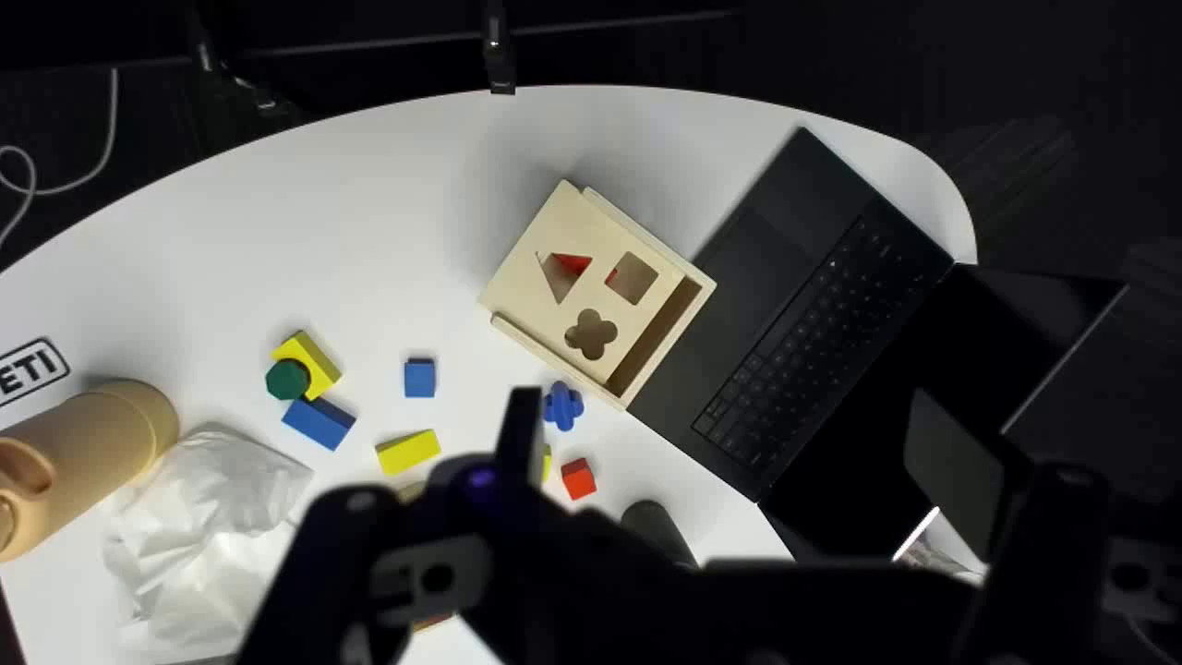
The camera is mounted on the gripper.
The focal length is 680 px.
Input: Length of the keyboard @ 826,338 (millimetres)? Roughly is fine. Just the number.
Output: 316
